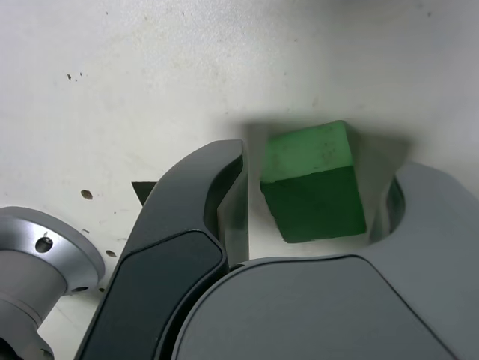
Do you know how wide the green cube @ 308,179 is?
38 mm
For this image, determine the depth of the green cube @ 308,179.
119 mm
